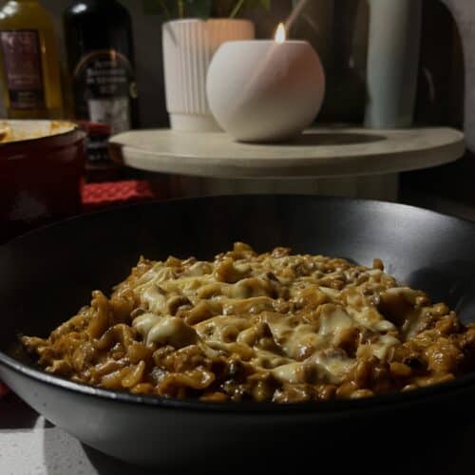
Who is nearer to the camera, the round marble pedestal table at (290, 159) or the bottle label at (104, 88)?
The round marble pedestal table.
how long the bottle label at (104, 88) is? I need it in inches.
3.1 inches.
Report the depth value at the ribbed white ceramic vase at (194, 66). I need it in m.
0.920 meters.
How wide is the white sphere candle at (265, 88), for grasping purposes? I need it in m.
0.102 meters.
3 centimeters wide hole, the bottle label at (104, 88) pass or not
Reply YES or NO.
NO.
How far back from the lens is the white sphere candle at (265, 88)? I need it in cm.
81.5 centimeters.
